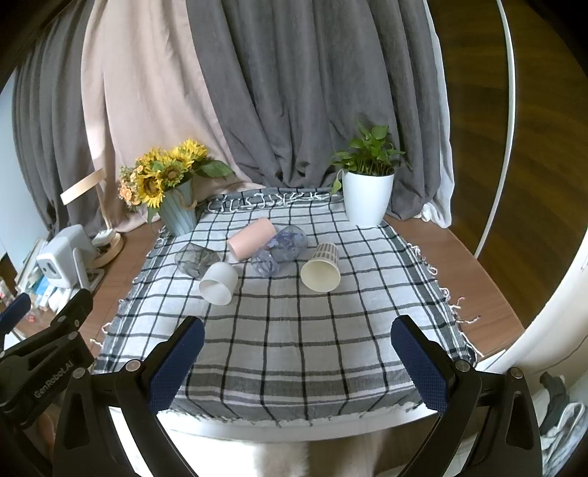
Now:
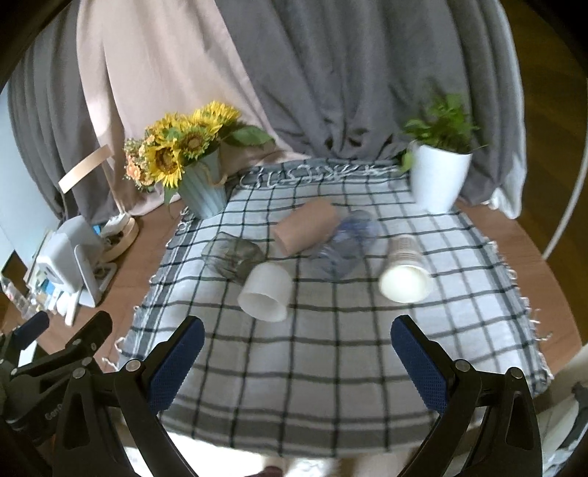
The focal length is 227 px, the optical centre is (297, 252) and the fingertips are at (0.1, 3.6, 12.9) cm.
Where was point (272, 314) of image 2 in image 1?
[222, 299]
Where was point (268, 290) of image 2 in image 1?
[218, 279]
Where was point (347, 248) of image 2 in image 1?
[280, 253]
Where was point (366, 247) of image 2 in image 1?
[295, 253]
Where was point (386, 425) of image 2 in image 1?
[303, 379]
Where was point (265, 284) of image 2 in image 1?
[217, 275]
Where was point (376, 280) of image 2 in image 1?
[300, 276]
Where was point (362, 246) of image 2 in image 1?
[292, 252]
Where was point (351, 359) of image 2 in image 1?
[277, 330]
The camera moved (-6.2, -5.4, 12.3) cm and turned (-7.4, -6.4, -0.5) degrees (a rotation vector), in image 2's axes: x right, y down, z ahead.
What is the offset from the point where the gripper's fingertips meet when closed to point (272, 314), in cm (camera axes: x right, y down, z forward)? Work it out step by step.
In image 1: (222, 299)
Lens distortion: small
With the camera's turn undone = (222, 299) rotated by (7.4, 6.4, 0.5) degrees = (250, 268)
Parallax in y = 268 - 314 = -46 px
Pixels from centre = 268 - 252 = 16 px
Depth = (focal length * move down - pixels from centre * move ahead) / parallax = (227 * (-5.4) - 16 * 12.3) / (-46) = (-1225.8 - 196.8) / (-46) = -1422.6 / (-46) = 30.9 cm
Right of the camera ≈ -3.4 cm
Down from the camera ≈ 8.7 cm
Offset = (right, down, depth) - fingertips = (-3.4, 8.7, 30.9) - (0.1, 3.6, 12.9) = (-3.5, 5.1, 18.0) cm
Between the fingers? no
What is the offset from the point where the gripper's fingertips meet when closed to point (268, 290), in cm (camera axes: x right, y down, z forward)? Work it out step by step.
In image 1: (218, 279)
Lens distortion: small
With the camera's turn undone = (218, 279) rotated by (7.4, 6.4, 0.5) degrees = (246, 249)
Parallax in y = 249 - 290 = -41 px
Pixels from centre = 249 - 252 = -3 px
Depth = (focal length * move down - pixels from centre * move ahead) / parallax = (227 * (-5.4) - (-3) * 12.3) / (-41) = (-1225.8 - (-36.9)) / (-41) = -1188.9 / (-41) = 29.0 cm
Right of the camera = (x - centre x) * depth / focal length = (268 - 297) * 29.0 / 227 = -3.7 cm
Down from the camera = (y - centre y) * depth / focal length = (290 - 252) * 29.0 / 227 = 4.9 cm
Offset = (right, down, depth) - fingertips = (-3.7, 4.9, 29.0) - (0.1, 3.6, 12.9) = (-3.8, 1.3, 16.1) cm
Between the fingers? no
